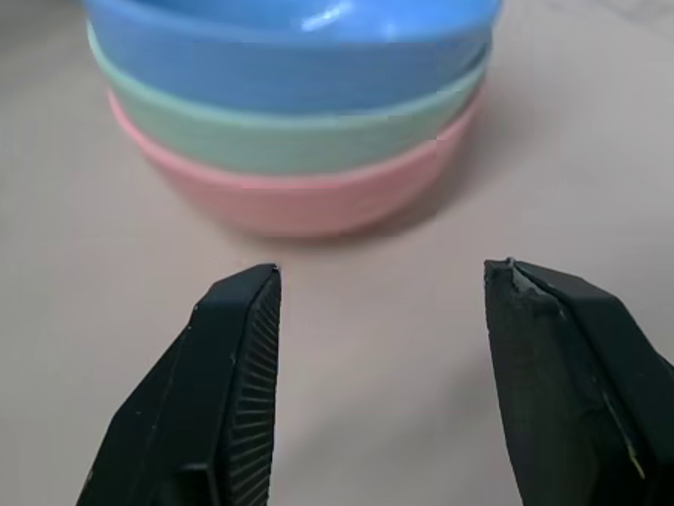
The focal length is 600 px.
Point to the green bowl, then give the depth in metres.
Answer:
(279, 128), 0.162 metres

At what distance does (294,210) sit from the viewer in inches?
7.32

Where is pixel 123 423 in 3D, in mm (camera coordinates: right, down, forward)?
(-22, 18, 64)

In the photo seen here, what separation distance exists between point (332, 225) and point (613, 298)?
125 millimetres

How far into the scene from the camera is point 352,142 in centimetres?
16.9

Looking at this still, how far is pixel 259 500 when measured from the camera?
2.96 inches

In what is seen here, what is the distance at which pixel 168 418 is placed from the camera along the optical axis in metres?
0.06

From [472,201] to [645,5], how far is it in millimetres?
197

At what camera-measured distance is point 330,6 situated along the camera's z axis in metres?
0.25

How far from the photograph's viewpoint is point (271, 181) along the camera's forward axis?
17.7 centimetres

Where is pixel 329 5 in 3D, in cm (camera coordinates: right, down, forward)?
(-0.3, -10.7, 25.1)

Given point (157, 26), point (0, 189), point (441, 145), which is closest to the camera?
point (157, 26)

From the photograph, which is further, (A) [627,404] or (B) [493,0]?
(B) [493,0]

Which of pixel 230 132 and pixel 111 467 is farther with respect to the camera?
pixel 230 132

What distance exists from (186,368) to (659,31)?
0.34 meters

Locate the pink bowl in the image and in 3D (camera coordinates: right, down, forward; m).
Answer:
(295, 196), at (-0.012, -0.017, 0.180)

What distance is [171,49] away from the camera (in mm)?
154

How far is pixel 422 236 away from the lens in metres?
0.22
